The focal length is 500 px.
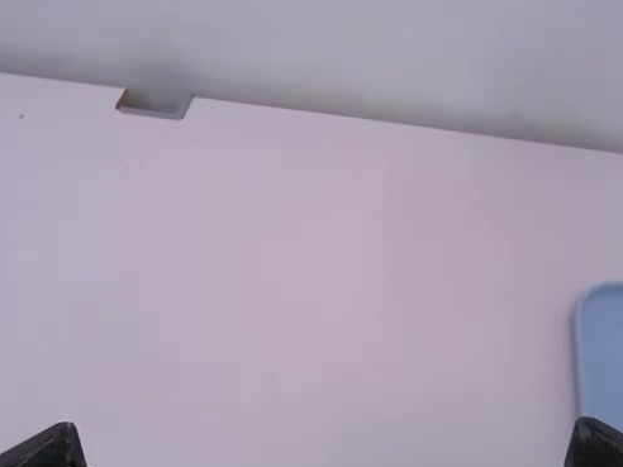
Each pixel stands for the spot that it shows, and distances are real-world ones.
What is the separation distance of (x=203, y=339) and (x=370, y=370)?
113mm

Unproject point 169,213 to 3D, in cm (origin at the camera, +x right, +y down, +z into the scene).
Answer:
(-11.1, -1.5, 39.2)

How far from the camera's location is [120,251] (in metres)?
0.372

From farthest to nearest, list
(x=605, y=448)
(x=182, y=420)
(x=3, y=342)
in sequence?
(x=3, y=342), (x=182, y=420), (x=605, y=448)

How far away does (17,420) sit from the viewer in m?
0.302

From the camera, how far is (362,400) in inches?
12.11

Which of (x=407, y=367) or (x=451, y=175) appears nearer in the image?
(x=407, y=367)

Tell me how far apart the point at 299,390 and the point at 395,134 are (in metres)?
0.240

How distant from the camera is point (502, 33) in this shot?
391mm

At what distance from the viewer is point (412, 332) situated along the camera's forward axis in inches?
13.15

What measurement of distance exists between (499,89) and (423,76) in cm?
6.6

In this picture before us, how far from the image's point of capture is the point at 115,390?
1.027 ft

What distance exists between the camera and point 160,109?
18.26 inches

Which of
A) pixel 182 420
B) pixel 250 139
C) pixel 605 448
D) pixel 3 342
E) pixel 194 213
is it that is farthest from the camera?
pixel 250 139

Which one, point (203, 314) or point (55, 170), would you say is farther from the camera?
point (55, 170)

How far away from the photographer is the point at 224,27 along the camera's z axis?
0.433 meters

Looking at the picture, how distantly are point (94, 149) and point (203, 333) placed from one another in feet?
0.663

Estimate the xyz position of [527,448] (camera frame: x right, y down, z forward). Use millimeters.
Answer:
(132, 131, 290)

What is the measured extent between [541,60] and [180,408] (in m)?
0.376

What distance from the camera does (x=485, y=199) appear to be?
0.400 metres

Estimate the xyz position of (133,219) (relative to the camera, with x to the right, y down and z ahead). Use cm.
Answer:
(-13.8, -1.0, 38.9)

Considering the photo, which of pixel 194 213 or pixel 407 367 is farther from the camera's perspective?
pixel 194 213

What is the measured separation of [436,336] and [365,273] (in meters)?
0.067
